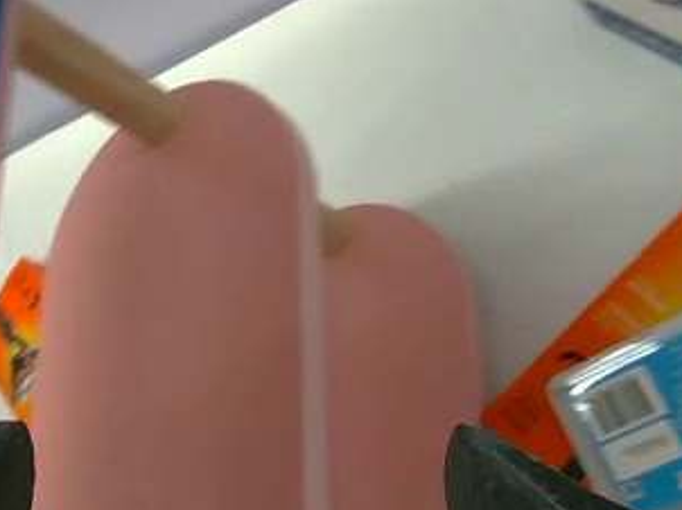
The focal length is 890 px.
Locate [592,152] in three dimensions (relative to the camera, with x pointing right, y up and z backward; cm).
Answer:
(14.6, 5.9, -54.5)

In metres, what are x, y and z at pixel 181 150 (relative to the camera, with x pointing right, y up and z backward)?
(-0.082, 0.054, -0.456)

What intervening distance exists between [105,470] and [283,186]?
0.158 m

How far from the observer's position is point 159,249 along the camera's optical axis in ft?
1.446

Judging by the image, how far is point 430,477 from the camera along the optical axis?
499 millimetres

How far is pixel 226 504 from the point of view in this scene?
1.179 ft

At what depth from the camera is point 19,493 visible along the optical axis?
0.137m

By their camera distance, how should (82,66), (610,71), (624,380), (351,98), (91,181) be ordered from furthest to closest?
(351,98) > (610,71) > (91,181) > (624,380) > (82,66)

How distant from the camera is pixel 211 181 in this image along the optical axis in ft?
1.428

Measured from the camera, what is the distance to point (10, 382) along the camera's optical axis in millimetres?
758

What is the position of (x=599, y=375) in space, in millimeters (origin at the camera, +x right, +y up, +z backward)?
(127, -60, -454)

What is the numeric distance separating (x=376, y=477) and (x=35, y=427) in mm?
197

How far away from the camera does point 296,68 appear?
0.720 meters

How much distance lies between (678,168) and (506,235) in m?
0.101

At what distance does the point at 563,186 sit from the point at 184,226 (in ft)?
0.781

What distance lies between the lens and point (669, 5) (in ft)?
1.695

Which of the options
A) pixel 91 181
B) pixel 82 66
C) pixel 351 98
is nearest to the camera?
pixel 82 66

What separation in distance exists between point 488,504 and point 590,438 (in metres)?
0.347

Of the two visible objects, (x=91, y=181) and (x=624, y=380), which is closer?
(x=624, y=380)

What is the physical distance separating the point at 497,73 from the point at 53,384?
1.145 feet

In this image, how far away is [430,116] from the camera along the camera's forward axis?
625 millimetres

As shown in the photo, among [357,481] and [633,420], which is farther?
[357,481]

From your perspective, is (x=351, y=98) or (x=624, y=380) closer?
(x=624, y=380)
